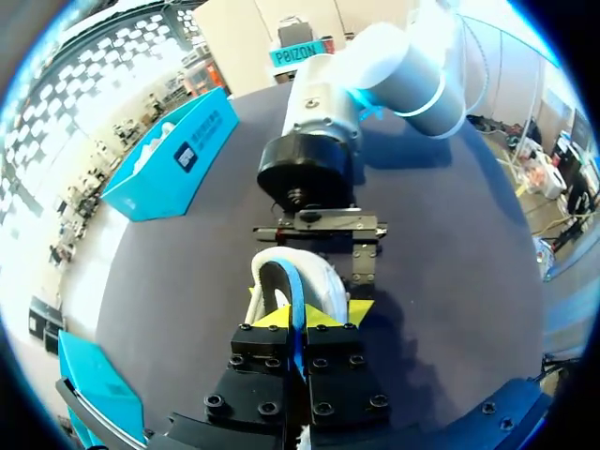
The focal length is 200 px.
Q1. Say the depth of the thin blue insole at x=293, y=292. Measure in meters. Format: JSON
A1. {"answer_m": 0.104}

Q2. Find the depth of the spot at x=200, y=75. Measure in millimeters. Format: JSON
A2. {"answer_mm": 2646}

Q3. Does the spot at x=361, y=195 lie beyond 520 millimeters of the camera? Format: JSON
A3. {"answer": false}

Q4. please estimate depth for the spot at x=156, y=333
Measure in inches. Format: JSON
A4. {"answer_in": 9.5}

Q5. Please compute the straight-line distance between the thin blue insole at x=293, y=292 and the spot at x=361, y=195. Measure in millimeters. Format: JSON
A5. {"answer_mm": 205}

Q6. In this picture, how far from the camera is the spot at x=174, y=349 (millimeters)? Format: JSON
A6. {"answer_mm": 219}

